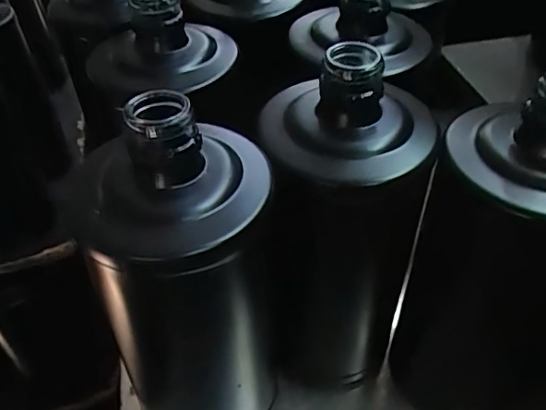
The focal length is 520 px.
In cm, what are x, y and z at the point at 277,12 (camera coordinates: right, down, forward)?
(0.3, -12.0, 32.3)

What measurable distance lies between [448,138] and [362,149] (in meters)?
0.040

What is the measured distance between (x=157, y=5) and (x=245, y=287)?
0.150m

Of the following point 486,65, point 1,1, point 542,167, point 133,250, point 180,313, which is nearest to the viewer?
point 133,250

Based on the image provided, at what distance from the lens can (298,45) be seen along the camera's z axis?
0.943 feet

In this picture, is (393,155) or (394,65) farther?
(394,65)

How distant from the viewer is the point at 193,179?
198mm

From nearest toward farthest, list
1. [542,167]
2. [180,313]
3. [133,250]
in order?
[133,250]
[542,167]
[180,313]

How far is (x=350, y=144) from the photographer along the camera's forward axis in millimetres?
220

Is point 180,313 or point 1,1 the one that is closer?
point 180,313

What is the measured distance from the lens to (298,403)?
323 millimetres

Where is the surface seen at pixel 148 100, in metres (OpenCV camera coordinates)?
(-0.047, -0.039, 0.194)

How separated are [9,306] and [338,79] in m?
0.440

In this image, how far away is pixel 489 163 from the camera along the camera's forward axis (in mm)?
213

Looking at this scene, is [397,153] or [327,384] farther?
[327,384]

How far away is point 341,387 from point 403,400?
0.039 metres

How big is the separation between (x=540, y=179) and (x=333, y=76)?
0.306 ft

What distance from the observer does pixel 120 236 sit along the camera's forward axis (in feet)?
0.609

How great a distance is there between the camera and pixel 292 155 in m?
0.222

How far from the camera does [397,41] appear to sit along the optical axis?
282 millimetres

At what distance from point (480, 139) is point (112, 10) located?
0.227 metres

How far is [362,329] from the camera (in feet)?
1.011

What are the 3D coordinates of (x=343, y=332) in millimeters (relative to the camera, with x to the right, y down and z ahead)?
(42, 76, 307)
